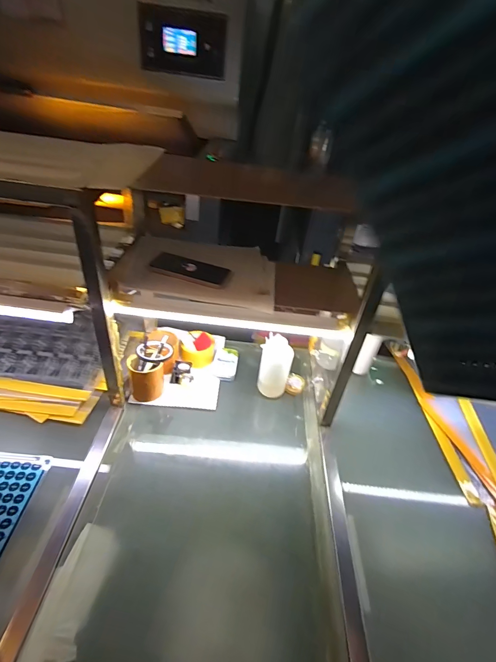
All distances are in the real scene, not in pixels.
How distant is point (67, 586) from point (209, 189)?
99.07 inches

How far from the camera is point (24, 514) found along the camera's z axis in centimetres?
62.9

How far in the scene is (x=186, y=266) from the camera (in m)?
0.73

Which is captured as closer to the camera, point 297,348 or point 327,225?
point 297,348

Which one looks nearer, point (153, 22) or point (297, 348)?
point (297, 348)

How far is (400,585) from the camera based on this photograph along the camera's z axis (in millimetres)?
673

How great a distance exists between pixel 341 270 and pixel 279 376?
322mm

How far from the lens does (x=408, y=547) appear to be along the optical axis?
732 mm

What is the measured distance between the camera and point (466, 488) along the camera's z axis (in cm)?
78.3

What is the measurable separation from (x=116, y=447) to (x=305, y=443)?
43.5 centimetres

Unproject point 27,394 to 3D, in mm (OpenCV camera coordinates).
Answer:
(-548, 157, 845)

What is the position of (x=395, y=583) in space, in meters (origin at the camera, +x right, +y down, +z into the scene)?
(0.295, 0.504, 0.677)

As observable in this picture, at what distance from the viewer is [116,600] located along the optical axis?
55.8 cm

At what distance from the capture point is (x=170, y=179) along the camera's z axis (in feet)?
7.60

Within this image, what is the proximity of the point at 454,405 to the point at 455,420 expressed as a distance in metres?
0.05

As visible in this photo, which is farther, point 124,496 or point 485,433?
point 485,433

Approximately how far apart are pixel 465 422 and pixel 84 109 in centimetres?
214.2

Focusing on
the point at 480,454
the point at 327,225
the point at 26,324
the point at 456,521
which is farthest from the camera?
the point at 327,225

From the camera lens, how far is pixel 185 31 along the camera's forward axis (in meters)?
1.87

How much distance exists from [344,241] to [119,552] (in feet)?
2.72

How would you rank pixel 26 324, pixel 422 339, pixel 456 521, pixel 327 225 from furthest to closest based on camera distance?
pixel 327 225 → pixel 26 324 → pixel 456 521 → pixel 422 339

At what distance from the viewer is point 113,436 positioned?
2.541 ft

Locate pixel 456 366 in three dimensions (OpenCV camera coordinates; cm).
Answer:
(26.6, 4.6, 43.3)
